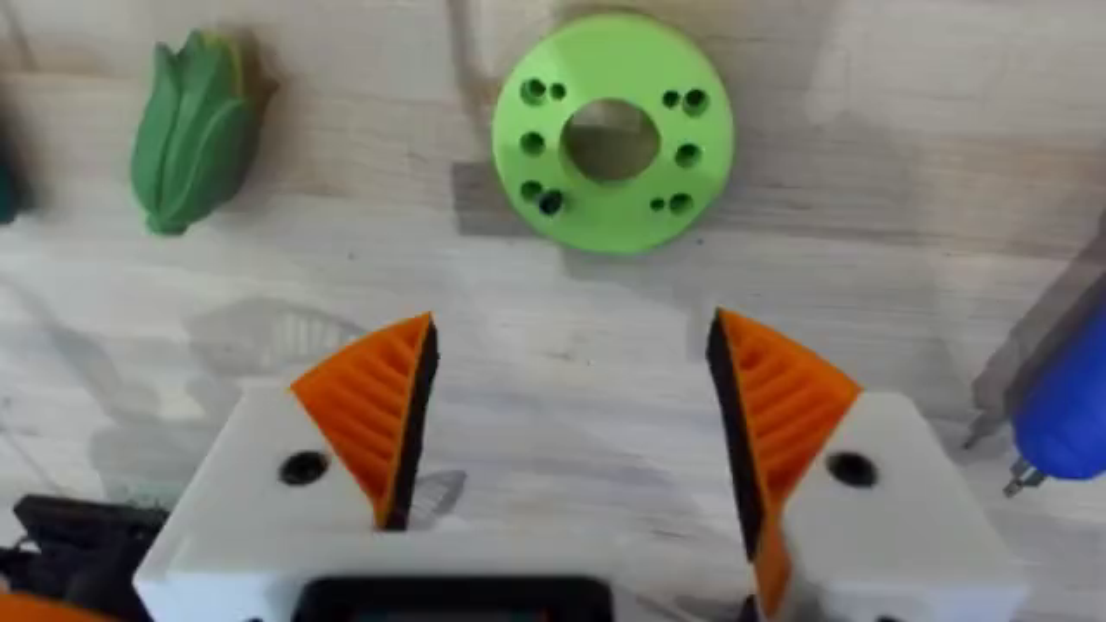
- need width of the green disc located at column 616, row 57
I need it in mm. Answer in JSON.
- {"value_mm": 89}
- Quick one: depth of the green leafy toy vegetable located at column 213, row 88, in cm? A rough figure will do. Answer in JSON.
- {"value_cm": 24}
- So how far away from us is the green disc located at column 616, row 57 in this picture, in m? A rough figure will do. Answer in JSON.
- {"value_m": 0.22}
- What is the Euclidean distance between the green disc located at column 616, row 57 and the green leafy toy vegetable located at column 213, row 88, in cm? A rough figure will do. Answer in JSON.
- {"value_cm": 15}
